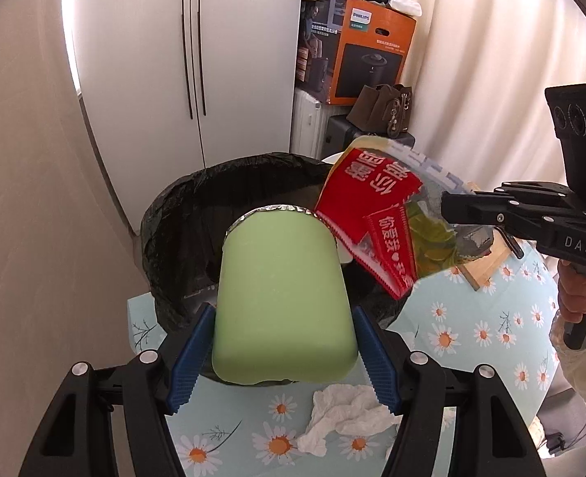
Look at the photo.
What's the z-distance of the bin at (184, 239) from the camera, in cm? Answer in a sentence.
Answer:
I'd estimate 28.2cm.
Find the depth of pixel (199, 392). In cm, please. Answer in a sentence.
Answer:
It's about 27.0cm away.
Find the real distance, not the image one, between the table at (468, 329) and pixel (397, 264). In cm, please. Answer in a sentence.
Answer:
I get 34.8cm.
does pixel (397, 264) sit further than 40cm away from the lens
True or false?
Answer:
false
